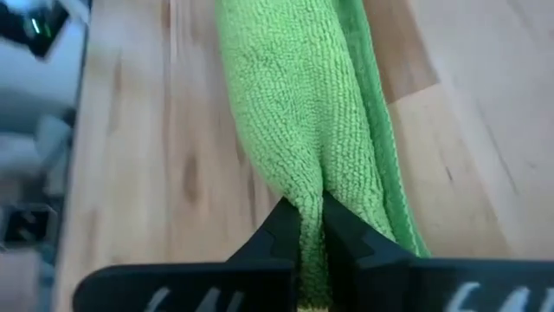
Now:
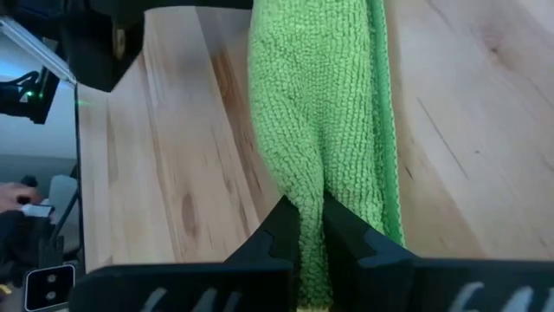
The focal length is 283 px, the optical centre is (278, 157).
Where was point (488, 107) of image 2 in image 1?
out of view
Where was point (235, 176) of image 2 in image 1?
hidden
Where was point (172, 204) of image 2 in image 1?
[174, 164]
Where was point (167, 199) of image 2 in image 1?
[169, 159]
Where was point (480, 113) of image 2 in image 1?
out of view
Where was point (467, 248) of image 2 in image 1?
hidden
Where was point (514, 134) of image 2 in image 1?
out of view
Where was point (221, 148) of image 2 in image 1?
hidden
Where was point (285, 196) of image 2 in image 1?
on the gripper
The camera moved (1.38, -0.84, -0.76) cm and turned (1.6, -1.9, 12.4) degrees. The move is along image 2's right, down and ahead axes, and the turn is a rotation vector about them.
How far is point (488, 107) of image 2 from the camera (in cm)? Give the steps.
In image 1: out of view, so can't triangulate
Estimated depth ≈ 7.8 cm
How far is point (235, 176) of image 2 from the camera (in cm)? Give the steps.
In image 1: hidden, so can't triangulate
Estimated depth ≈ 15.1 cm
